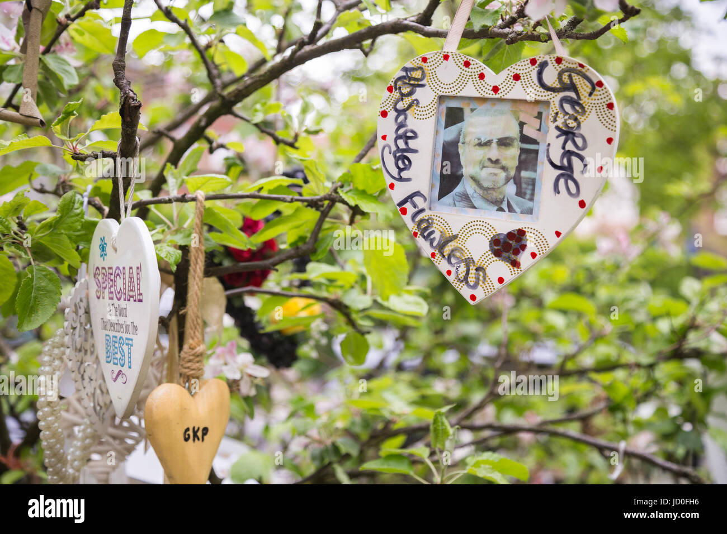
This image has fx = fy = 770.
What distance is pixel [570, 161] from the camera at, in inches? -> 17.9 inches
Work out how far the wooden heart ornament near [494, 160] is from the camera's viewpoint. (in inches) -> 18.5 inches
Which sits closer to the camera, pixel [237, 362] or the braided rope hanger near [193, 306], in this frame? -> the braided rope hanger near [193, 306]
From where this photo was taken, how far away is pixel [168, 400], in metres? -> 0.468 metres
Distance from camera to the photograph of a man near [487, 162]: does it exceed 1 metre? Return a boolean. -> false
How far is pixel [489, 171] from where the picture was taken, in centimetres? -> 47.2 centimetres
